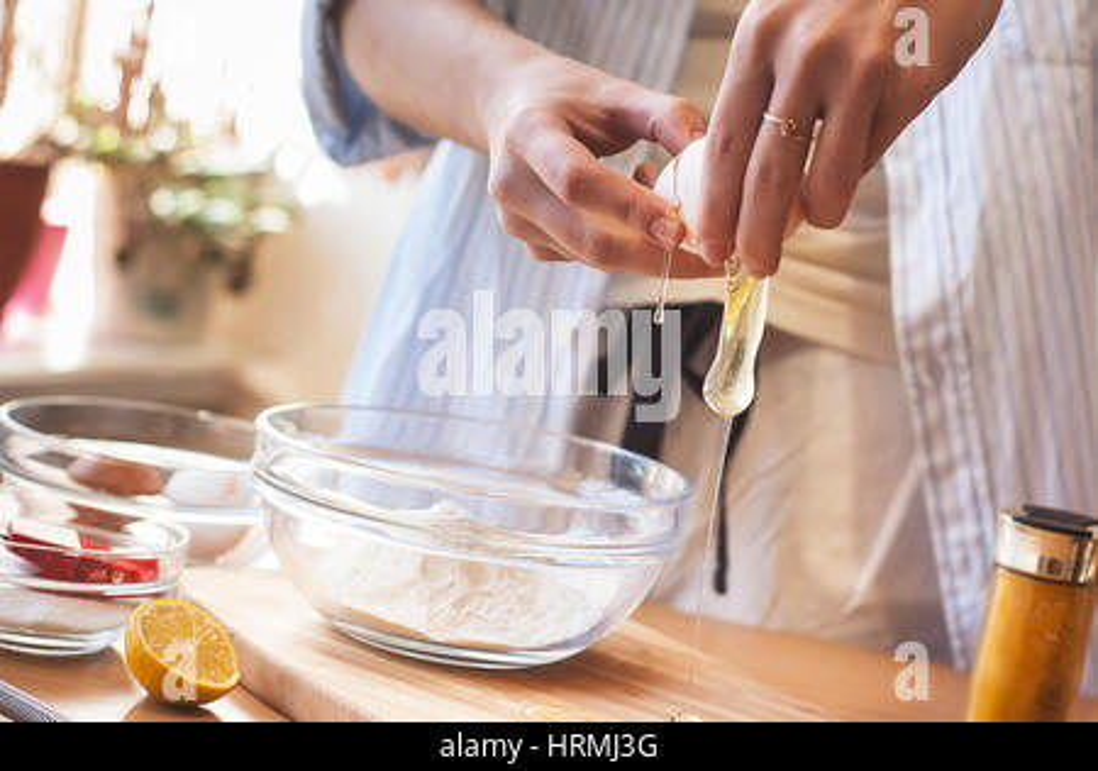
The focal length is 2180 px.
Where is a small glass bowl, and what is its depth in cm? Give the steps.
Location: (464, 530)
Opposite edges: (259, 491), (664, 559)
Size in pixels = sqrt((664 - 259)^2 + (559 - 491)^2) = 411 px
Physical size: about 20.1 cm
Depth = focal length * physical size / size in pixels = 2180 * 20.1 / 411 = 106.6 cm
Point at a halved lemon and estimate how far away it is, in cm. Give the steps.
Location: (181, 655)
Opposite edges: (132, 616), (230, 691)
Size in pixels = sqrt((230 - 132)^2 + (691 - 616)^2) = 123 px
Physical size: about 5.6 cm
Depth = focal length * physical size / size in pixels = 2180 * 5.6 / 123 = 99.3 cm
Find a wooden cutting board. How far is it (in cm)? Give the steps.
Location: (469, 696)
Opposite edges: (186, 594), (835, 716)
Size in pixels = sqrt((835 - 186)^2 + (716 - 594)^2) = 660 px
Physical size: about 32.0 cm
Depth = focal length * physical size / size in pixels = 2180 * 32.0 / 660 = 105.7 cm
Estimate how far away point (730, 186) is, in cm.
94.3
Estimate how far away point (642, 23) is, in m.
1.280
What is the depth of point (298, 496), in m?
1.065
